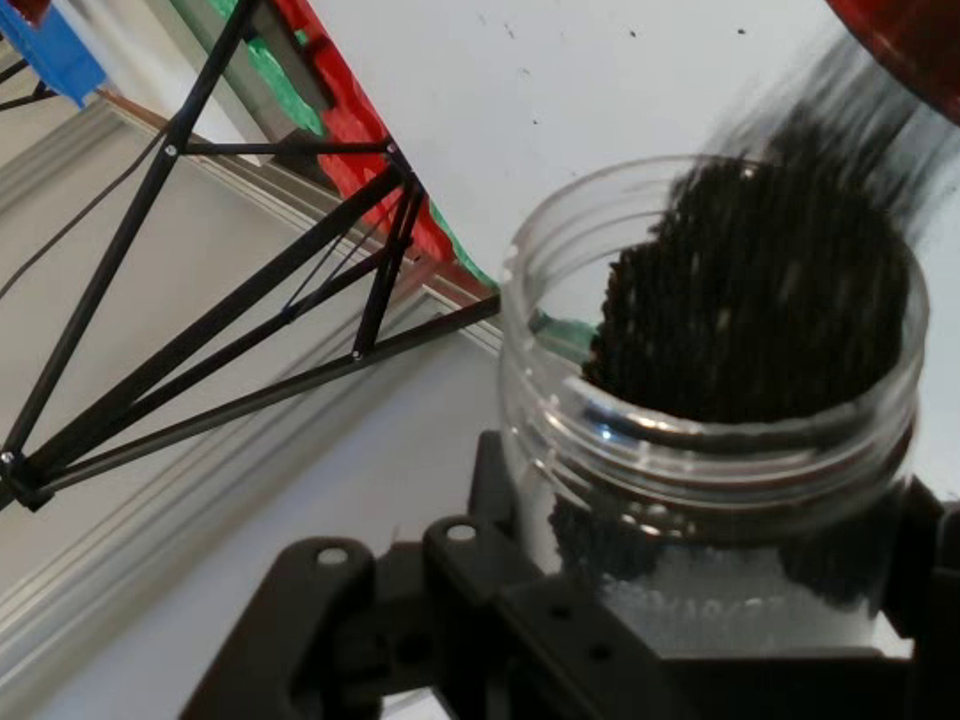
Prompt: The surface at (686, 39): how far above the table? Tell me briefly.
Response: Its height is 0 millimeters.

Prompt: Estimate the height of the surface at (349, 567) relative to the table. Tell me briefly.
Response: It's 223 millimeters up.

